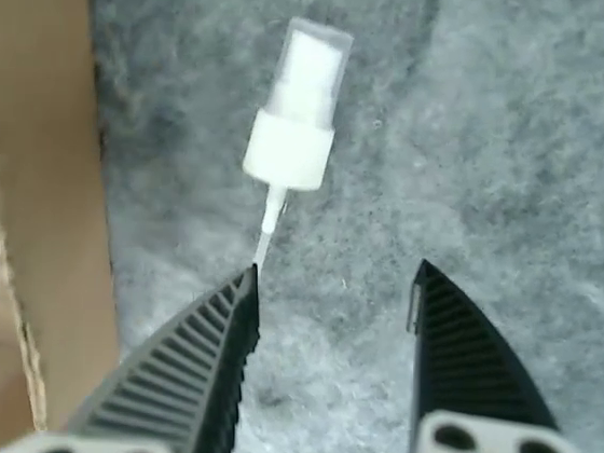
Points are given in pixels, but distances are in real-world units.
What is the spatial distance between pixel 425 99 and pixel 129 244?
118 mm

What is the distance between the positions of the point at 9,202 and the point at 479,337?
11.8 centimetres

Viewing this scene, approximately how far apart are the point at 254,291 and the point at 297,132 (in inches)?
2.16

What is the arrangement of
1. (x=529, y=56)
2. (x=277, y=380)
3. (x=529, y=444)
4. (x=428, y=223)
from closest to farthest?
(x=529, y=444) < (x=529, y=56) < (x=428, y=223) < (x=277, y=380)

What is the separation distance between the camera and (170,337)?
0.102 metres

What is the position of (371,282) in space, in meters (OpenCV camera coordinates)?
(0.025, 0.020, 0.172)

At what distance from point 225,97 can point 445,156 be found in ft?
0.244

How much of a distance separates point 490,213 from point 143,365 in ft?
0.376

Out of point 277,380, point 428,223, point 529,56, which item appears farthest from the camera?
point 277,380

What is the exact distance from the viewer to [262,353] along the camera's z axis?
19.1 cm

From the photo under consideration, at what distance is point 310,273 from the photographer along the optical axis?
0.577ft

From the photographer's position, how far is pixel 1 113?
121 mm

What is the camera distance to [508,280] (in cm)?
16.3

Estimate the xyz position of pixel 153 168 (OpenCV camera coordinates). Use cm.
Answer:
(-5.3, -2.1, 17.4)

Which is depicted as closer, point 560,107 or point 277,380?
point 560,107

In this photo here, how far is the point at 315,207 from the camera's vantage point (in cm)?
16.8

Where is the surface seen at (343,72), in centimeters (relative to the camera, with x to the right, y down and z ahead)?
(1.3, -4.8, 15.2)

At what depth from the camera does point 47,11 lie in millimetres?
136

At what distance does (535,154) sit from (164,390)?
4.91 inches

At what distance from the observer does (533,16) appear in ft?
0.450

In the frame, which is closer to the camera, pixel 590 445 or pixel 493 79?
pixel 493 79

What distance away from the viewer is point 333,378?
18.8 centimetres

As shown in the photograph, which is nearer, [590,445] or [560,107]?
[560,107]
